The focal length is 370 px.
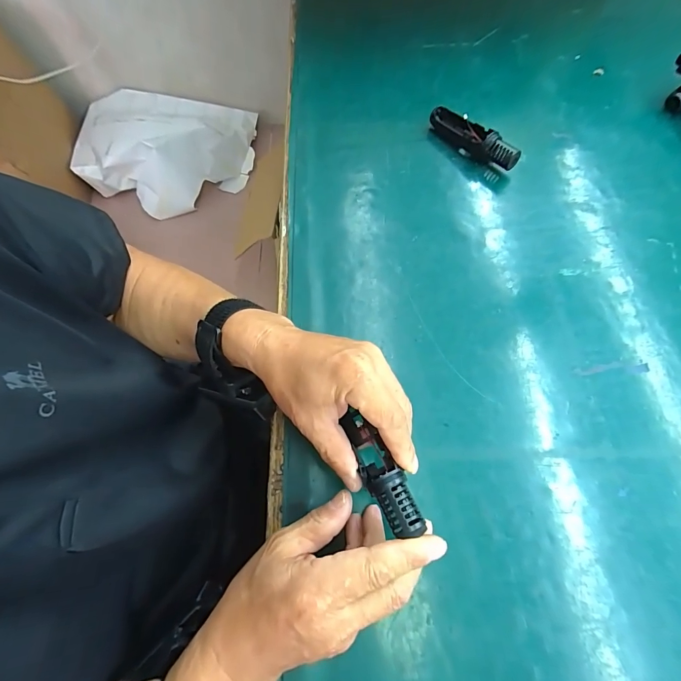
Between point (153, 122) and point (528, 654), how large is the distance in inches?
67.68

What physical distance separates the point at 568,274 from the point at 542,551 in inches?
10.45

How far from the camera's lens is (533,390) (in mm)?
338

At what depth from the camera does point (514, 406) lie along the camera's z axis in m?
0.334

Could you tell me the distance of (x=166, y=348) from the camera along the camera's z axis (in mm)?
335

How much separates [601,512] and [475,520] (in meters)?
0.102

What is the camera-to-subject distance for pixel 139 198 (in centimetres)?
141.2

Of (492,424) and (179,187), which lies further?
(179,187)

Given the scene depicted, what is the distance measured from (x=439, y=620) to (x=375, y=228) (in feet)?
1.205

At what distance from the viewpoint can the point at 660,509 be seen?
0.294 metres

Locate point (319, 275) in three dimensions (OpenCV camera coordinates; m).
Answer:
(-0.023, -0.071, 0.400)

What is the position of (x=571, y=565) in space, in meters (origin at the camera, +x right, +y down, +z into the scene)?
(0.179, 0.174, 0.284)

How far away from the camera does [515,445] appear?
1.048 feet

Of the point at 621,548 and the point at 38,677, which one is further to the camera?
the point at 621,548

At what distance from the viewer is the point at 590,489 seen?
0.303 metres

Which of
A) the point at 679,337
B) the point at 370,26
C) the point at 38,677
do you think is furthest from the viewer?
the point at 370,26

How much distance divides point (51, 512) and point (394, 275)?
0.334 m

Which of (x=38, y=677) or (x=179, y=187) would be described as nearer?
(x=38, y=677)

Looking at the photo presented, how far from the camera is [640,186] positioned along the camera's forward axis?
16.68 inches

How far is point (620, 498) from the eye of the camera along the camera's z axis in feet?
0.979

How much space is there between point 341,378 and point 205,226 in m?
1.463

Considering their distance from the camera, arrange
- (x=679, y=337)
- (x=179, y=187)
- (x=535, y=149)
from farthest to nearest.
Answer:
(x=179, y=187)
(x=535, y=149)
(x=679, y=337)

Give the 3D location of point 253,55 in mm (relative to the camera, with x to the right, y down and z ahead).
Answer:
(-322, -1055, 1356)
